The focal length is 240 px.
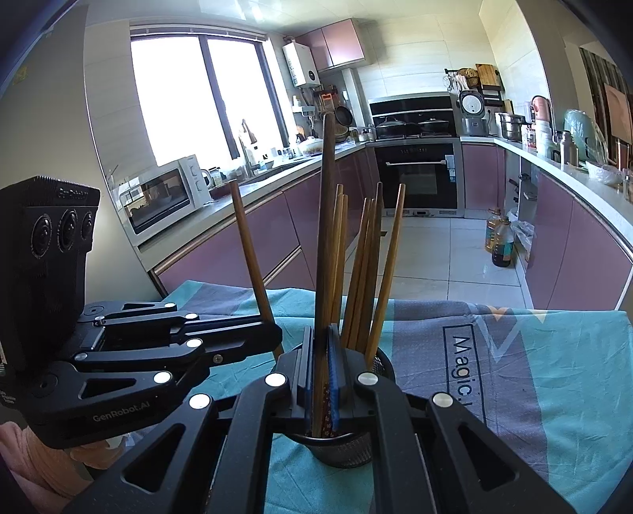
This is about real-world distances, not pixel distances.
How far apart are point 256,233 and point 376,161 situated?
1637 millimetres

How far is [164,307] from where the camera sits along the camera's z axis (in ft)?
0.429

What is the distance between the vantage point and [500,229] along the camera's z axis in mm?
1256

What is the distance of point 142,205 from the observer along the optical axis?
70.5 centimetres

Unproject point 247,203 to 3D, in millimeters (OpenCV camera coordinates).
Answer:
(-287, -283, 918)

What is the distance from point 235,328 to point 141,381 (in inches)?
2.21

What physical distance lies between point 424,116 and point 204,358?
2583 millimetres

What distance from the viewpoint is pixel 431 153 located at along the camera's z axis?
179.6 cm

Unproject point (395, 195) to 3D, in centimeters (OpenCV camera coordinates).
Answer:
(74.2, -76.9, 220.1)

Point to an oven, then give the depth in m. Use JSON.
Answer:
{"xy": [419, 178], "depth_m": 1.993}

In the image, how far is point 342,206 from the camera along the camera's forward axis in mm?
157

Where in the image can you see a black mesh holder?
(348,451)

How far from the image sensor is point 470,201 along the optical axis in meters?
1.856

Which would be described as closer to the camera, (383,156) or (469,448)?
(469,448)

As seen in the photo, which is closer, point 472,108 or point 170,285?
point 170,285

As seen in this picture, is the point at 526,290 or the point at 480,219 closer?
the point at 526,290

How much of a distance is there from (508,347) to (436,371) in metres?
0.095

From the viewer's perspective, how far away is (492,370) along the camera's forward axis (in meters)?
0.194

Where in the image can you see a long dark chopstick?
(326, 218)

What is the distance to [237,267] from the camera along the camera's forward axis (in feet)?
2.980
